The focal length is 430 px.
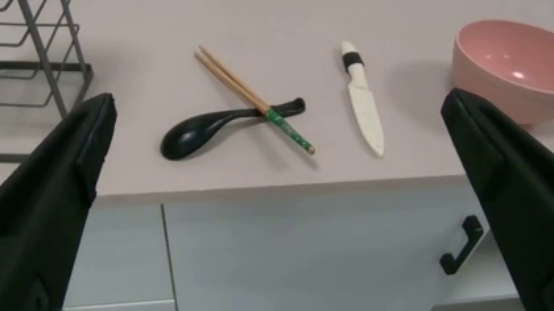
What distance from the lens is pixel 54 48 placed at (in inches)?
20.69

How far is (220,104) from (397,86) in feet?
0.706

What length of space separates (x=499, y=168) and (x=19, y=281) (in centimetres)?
10.4

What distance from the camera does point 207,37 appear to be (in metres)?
0.569

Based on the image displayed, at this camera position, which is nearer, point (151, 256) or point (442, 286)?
point (151, 256)

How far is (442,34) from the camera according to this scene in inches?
24.75

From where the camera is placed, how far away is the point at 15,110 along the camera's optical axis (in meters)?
0.434

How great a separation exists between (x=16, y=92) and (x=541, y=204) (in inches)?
19.79

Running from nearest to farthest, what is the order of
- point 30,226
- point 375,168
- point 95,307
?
point 30,226
point 375,168
point 95,307

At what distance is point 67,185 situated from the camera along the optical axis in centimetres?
9.3

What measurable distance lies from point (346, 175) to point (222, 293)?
0.251 m

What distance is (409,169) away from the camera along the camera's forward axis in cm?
42.6

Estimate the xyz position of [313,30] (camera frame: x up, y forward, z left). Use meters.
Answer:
(0.177, 0.607, -0.051)

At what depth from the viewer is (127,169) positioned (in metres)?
0.394

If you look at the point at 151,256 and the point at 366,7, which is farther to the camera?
the point at 366,7

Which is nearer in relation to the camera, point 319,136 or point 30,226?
point 30,226

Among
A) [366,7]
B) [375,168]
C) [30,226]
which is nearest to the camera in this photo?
[30,226]

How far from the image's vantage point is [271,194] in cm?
40.1

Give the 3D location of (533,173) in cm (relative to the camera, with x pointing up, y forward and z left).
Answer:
(-0.4, 9.8, -5.6)

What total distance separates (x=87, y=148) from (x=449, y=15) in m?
0.692

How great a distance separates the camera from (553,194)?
9.2 cm

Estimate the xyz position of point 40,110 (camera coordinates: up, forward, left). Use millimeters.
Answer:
(48, 437, 250)

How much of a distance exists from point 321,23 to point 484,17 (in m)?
0.270
